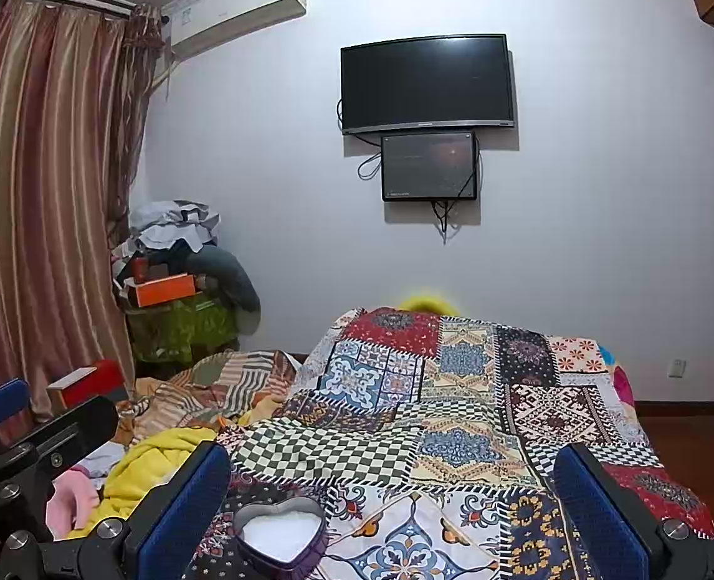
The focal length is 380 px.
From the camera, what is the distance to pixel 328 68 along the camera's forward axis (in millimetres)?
1624

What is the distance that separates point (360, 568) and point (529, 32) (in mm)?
1899

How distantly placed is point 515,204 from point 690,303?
3.140 feet

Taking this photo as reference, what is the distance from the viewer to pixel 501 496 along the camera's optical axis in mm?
365

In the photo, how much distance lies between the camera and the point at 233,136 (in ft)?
6.052

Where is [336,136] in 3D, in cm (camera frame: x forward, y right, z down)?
(167.8, -10.4, -70.8)

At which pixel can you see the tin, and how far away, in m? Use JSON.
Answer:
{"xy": [280, 535], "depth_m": 0.333}

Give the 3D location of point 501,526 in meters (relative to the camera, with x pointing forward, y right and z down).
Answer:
(0.325, 0.148, 0.243)

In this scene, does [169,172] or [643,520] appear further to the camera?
[169,172]

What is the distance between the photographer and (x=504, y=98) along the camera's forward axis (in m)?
1.347

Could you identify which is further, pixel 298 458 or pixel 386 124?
pixel 386 124

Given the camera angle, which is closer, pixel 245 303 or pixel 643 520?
pixel 643 520

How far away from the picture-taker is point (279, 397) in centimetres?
86.5

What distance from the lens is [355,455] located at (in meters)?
0.462

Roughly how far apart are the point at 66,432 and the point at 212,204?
2.030 m

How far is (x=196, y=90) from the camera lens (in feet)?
6.158

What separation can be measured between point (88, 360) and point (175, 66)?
69.05 inches

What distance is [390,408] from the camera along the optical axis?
0.725 metres
